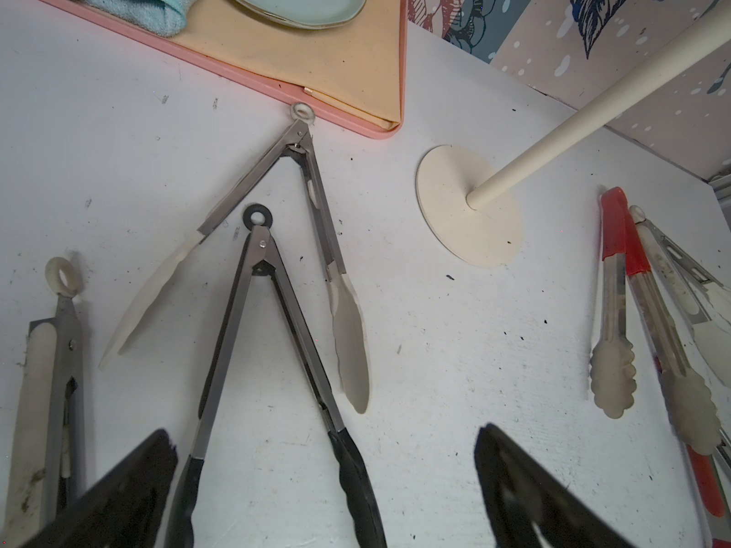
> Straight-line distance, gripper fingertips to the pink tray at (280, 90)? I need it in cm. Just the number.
28.5
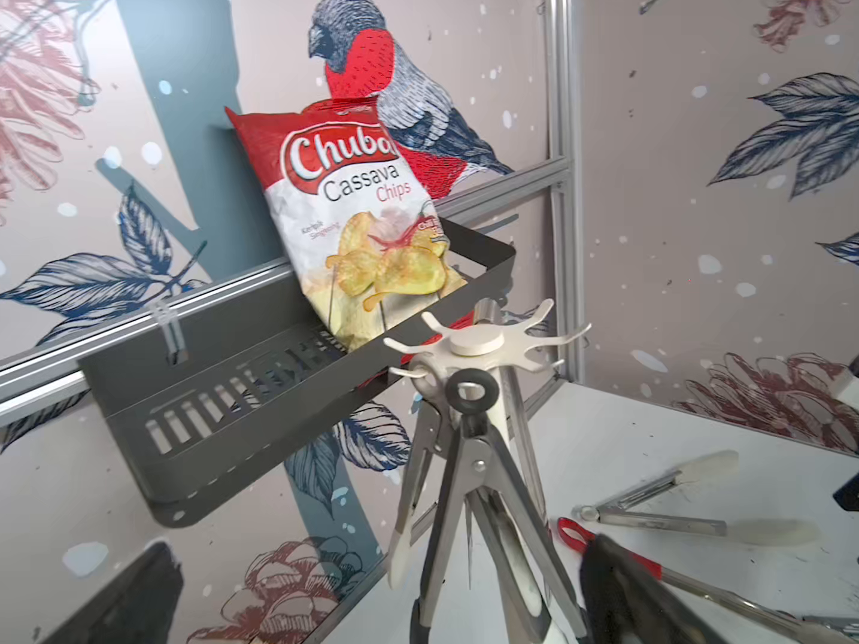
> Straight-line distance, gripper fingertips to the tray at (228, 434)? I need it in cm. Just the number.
17.5
